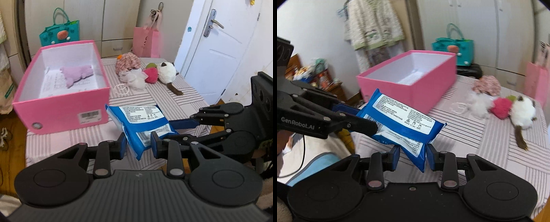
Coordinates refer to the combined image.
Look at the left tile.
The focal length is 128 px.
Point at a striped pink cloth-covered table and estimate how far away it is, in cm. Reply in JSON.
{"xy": [179, 100], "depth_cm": 41.7}
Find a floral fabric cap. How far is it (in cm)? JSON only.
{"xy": [128, 62], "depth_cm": 44.5}
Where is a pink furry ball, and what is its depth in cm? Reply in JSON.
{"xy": [152, 75], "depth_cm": 43.5}
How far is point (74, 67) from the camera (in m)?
0.391
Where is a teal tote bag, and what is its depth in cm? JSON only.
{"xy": [59, 34], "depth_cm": 65.1}
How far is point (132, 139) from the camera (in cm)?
14.9
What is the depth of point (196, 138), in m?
0.154
